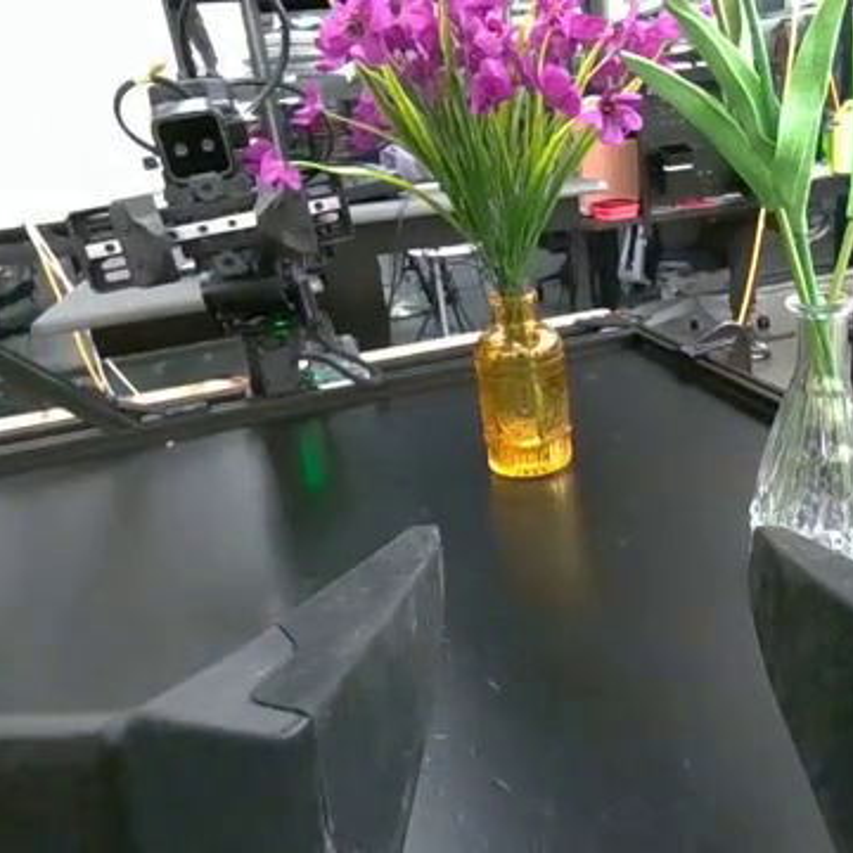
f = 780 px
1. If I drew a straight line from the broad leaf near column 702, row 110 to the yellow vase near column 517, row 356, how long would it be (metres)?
About 0.246 m, straight-line.
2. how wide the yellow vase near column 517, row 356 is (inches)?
That'd be about 2.5 in.
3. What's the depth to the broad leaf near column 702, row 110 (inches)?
Estimated at 13.3 in.
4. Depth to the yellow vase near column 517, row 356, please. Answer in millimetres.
550 mm or so.
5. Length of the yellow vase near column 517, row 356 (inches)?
I'd put the yellow vase near column 517, row 356 at 5.1 in.
